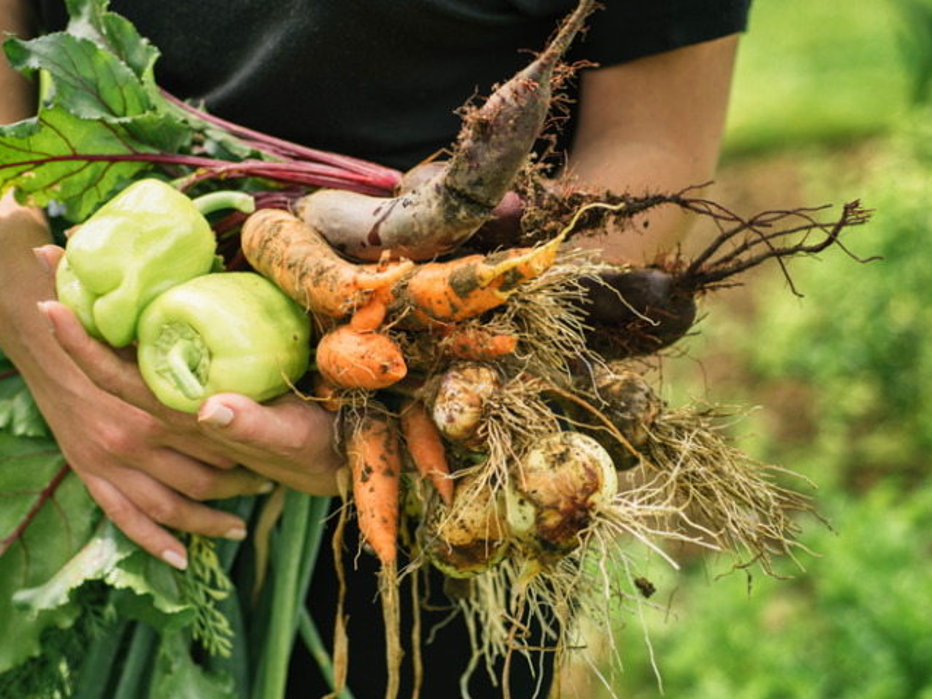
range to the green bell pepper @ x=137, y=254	47 centimeters
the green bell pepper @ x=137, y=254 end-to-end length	10 centimeters
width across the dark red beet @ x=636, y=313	4 centimeters
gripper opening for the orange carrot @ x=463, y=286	3 centimeters
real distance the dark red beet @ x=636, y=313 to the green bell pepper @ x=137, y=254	25 centimeters
